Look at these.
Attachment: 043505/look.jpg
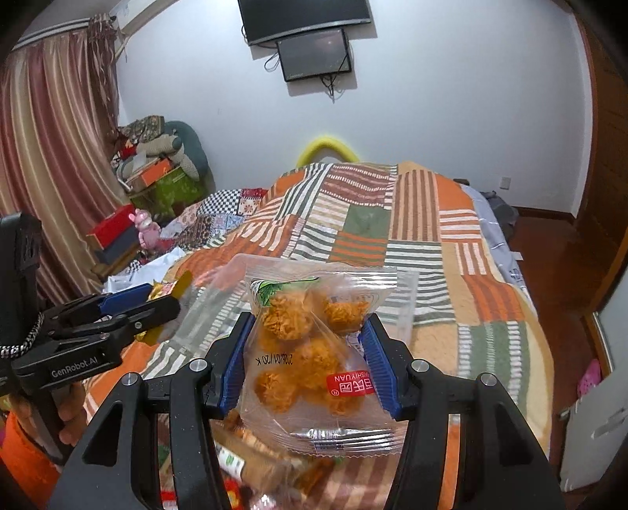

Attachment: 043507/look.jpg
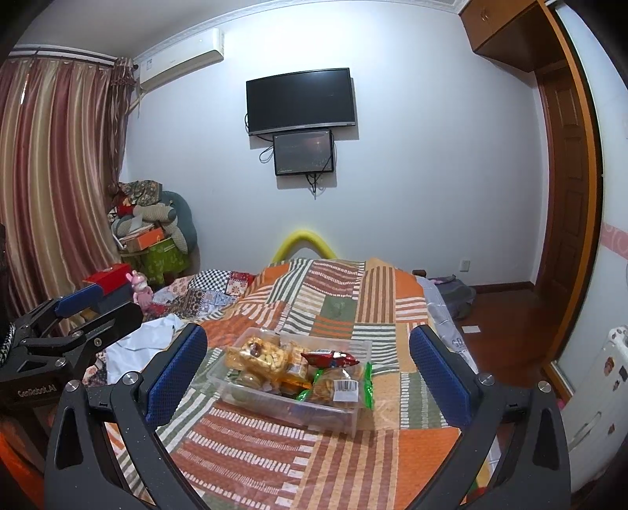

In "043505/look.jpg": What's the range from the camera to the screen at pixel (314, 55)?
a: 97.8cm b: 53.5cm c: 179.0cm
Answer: a
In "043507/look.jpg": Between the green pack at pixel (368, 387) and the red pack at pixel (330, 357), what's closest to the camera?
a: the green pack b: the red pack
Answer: a
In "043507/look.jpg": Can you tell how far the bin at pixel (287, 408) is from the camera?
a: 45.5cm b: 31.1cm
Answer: b
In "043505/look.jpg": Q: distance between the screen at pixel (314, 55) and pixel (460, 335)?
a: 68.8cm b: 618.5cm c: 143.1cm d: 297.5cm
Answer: c
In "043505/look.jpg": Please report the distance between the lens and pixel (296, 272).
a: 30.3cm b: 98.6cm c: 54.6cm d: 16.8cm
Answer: a
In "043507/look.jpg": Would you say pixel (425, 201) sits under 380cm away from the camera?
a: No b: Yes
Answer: b
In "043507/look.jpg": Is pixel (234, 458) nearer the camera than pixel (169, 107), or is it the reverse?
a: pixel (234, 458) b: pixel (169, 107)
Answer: a
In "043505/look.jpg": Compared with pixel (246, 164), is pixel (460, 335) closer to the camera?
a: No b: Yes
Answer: b
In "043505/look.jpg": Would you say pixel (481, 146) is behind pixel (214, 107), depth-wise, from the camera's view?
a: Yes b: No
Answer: b
